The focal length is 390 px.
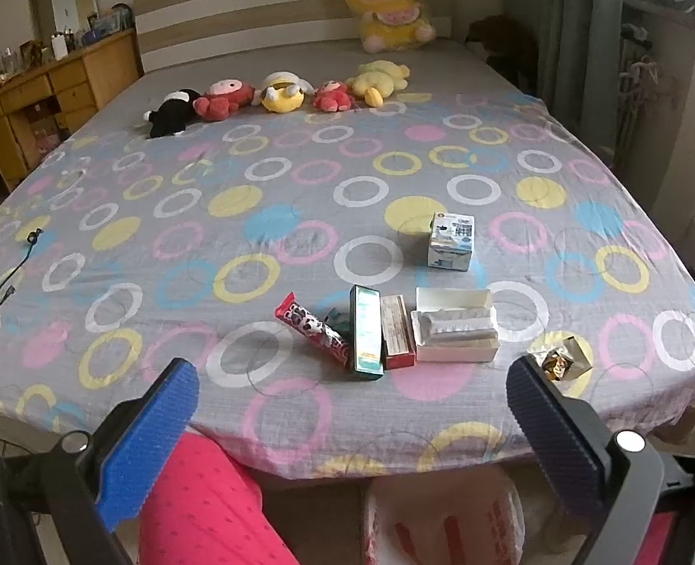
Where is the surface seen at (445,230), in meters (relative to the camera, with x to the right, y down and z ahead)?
(0.146, -0.076, 0.558)

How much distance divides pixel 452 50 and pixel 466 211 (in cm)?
131.1

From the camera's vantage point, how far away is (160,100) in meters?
1.371

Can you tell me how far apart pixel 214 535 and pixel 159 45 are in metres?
2.357

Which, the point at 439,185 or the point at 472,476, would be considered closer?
the point at 472,476

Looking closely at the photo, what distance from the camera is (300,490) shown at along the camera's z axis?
0.755 metres

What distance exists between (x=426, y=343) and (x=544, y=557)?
2.010 feet

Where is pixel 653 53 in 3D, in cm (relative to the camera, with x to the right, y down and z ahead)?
(100.1, -71.6, 79.4)

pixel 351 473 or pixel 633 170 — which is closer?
pixel 351 473

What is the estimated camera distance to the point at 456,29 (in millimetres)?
1736

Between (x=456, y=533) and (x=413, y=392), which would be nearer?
(x=413, y=392)

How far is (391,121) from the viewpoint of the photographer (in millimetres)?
965

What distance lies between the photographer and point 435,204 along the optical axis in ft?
2.223

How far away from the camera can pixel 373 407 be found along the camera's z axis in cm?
41.3

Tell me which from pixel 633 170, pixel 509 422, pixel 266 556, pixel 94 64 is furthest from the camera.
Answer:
pixel 94 64

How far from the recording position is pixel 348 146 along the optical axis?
864 mm

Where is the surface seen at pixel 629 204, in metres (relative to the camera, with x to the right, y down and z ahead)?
(0.573, -0.146, 0.622)

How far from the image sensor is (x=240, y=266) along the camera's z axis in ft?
1.961

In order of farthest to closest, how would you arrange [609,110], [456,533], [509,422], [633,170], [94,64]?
[94,64] → [633,170] → [609,110] → [456,533] → [509,422]

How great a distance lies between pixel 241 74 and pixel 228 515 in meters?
1.653

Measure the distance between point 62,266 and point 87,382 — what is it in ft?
1.100

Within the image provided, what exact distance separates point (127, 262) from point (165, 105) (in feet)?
2.377

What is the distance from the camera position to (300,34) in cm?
173.9
